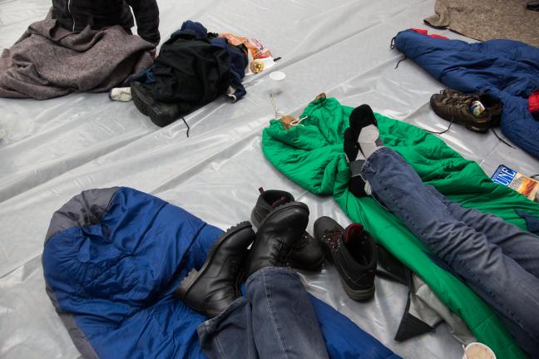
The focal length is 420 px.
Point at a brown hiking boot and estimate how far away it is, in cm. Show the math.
Pixel: (462, 111)
Edges: (430, 100), (500, 118)
Size in the image = √((500 - 430)² + (118 - 100)²) = 72 px
Physical size ≈ 28.0 cm
Depth = focal length · physical size / size in the image = 420 · 28.0 / 72 = 163.3 cm
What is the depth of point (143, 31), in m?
1.823
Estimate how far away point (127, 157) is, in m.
1.485
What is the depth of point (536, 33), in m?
2.237
